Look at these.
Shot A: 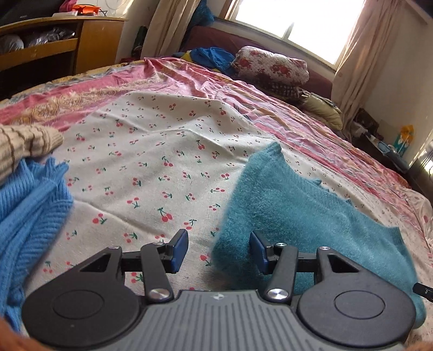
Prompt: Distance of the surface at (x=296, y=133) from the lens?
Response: 60.3 centimeters.

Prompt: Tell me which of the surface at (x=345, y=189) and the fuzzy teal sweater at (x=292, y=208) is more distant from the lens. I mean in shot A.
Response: The farther one is the surface at (x=345, y=189).

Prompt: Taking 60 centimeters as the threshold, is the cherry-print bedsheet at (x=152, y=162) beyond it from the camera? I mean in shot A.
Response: No

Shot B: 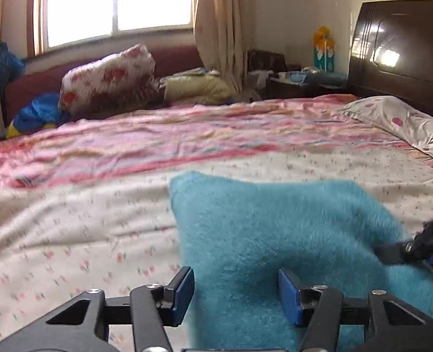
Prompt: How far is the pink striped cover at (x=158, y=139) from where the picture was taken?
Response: 66.8 centimeters from the camera.

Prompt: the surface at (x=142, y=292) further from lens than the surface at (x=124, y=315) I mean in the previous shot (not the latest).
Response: Yes

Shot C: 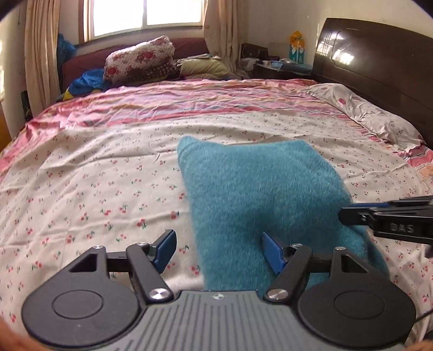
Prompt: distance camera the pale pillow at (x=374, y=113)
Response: It's roughly 65.3 centimeters from the lens.

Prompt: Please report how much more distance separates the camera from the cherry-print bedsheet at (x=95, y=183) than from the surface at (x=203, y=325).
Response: Roughly 26.6 centimeters.

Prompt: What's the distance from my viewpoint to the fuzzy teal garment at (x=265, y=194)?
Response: Maybe 18.4 centimeters.

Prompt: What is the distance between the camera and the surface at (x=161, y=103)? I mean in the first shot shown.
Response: About 38.7 centimeters.

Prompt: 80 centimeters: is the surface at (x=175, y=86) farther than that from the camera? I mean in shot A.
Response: No

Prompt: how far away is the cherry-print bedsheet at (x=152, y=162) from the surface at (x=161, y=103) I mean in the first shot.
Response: Looks like 20.5 centimeters.

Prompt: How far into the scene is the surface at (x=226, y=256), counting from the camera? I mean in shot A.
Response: That's 14.4 centimeters.

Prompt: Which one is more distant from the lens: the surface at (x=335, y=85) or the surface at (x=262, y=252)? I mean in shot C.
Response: the surface at (x=335, y=85)

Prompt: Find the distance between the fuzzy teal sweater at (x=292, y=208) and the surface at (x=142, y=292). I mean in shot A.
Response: About 17.6 centimeters.

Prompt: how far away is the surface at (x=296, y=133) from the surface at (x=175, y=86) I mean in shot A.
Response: About 40.9 centimeters apart.

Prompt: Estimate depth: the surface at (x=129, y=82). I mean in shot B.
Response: Roughly 143.7 centimeters.

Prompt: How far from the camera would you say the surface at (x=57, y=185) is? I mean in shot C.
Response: Roughly 30.3 centimeters.

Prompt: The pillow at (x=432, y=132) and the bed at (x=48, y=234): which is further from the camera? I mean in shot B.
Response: That would be the pillow.

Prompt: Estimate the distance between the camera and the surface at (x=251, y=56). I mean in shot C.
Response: Somewhere near 173.2 centimeters.

